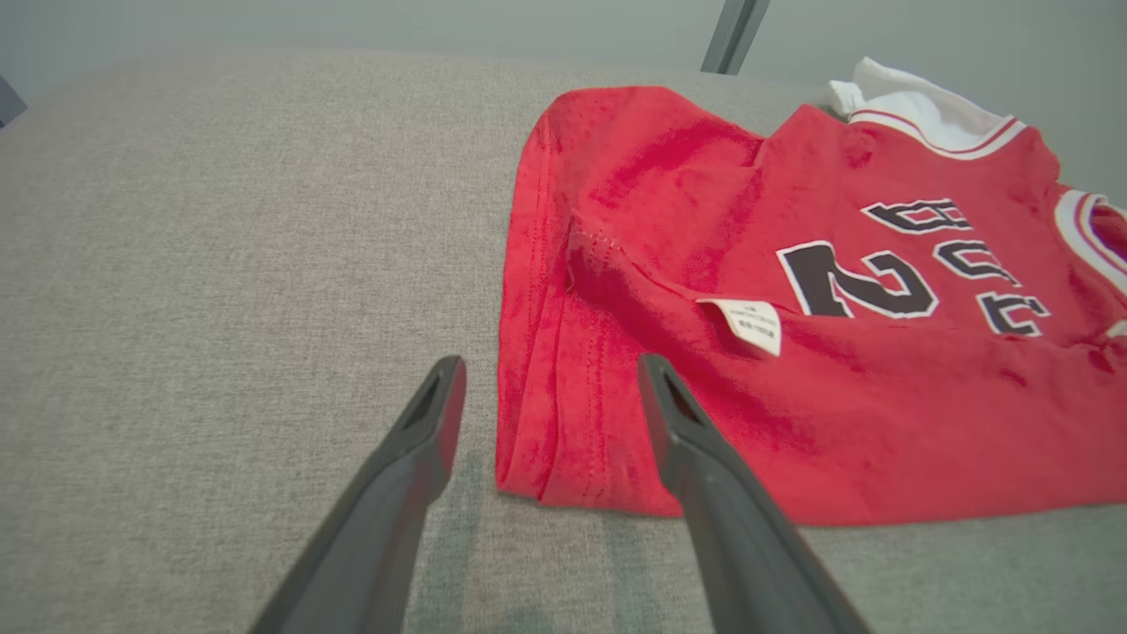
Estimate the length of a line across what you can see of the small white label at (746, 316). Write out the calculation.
Real span ≈ 2.9 cm
Opposite edges: (709, 297), (781, 334)
Apparent span = sqrt((781 - 709)^2 + (334 - 297)^2) = 81 px
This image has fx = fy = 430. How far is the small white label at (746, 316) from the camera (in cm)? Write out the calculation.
Distance from the camera = focal length * real span / apparent span = 430 * 2.9 / 81 = 15.4 cm
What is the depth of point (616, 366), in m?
0.16
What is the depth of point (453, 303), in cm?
17.9
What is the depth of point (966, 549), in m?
0.16
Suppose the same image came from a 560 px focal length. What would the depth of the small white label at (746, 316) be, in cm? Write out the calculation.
Distance from the camera = focal length * real span / apparent span = 560 * 2.9 / 81 = 20.0 cm
